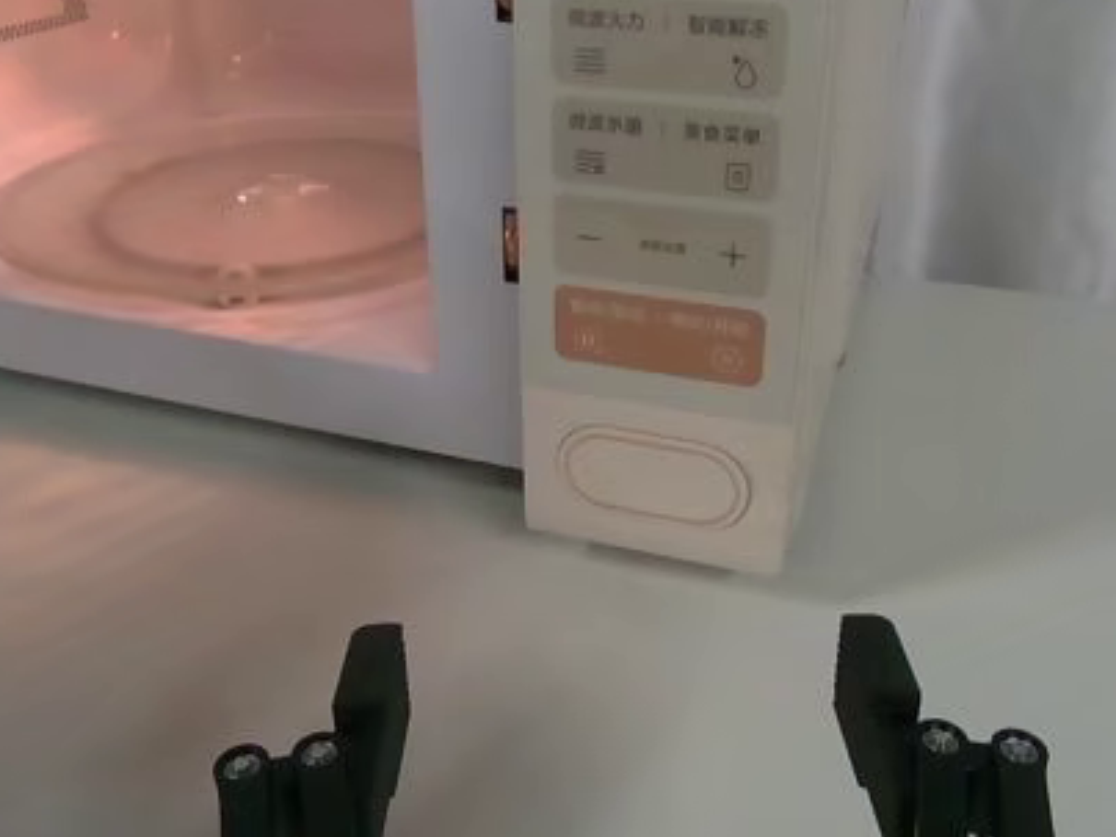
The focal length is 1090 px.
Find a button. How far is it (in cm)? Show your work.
Pixel: (622, 470)
Endpoints: (558, 458), (750, 494)
Size in pixels = √((750 - 558)² + (494 - 458)²) = 195 px
Real size ≈ 5.7 cm
Distance from the camera = focal length · real size / size in pixels = 1090 · 5.7 / 195 = 31.9 cm
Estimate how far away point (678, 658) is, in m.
0.310
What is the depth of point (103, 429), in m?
0.415
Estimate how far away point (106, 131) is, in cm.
57.7
